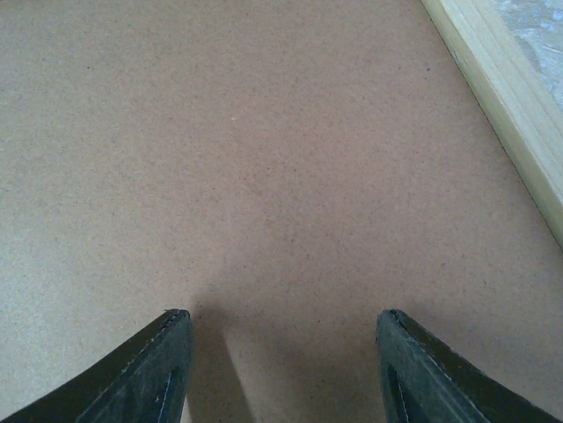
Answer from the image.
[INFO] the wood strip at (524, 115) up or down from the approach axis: up
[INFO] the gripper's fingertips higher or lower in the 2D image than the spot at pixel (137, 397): higher
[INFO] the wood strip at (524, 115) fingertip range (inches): 3.8
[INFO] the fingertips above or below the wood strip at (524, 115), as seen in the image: below
